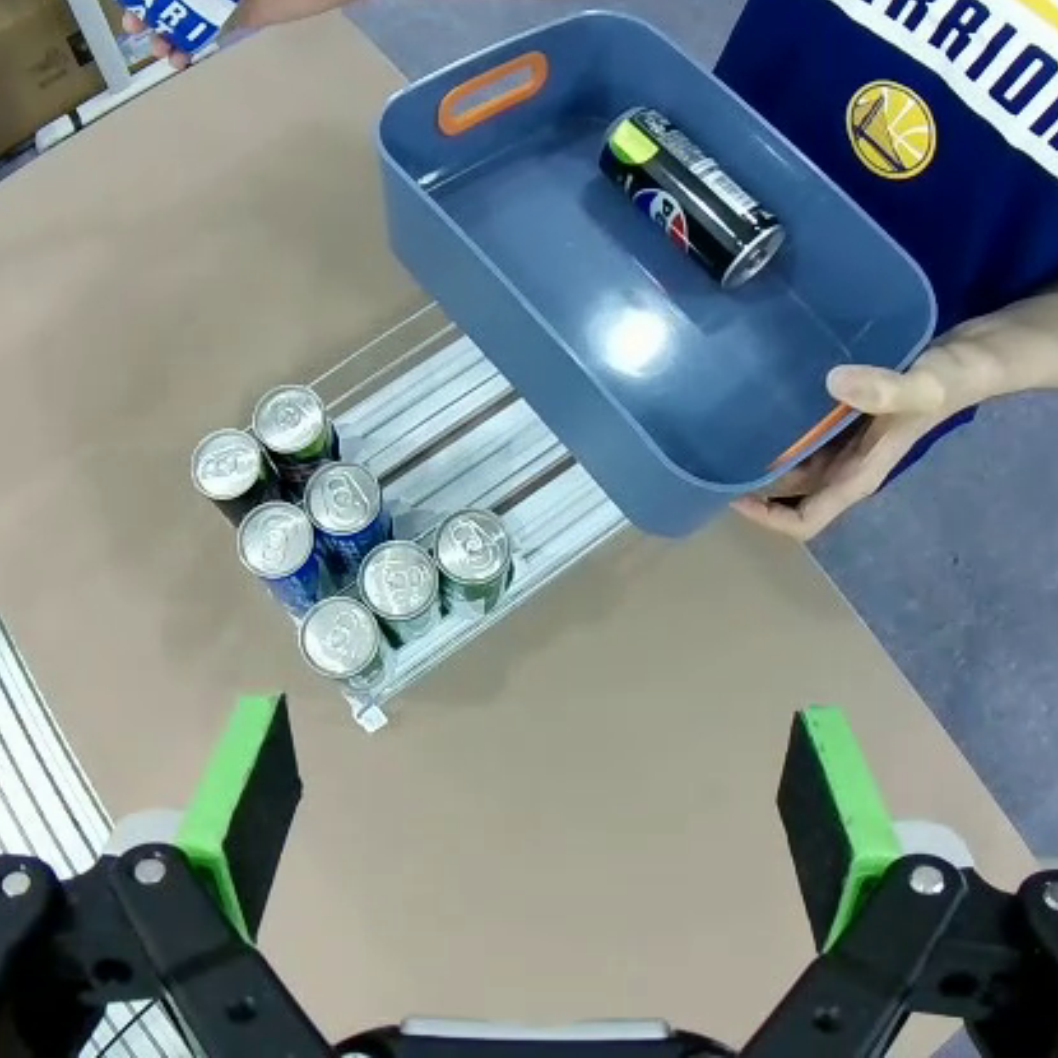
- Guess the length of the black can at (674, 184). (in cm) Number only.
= 12.2
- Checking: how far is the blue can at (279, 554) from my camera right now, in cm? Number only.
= 58.3
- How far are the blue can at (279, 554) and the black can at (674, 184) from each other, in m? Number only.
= 0.339
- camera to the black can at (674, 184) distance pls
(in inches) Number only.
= 20.1
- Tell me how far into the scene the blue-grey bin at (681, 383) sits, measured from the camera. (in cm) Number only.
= 51.6
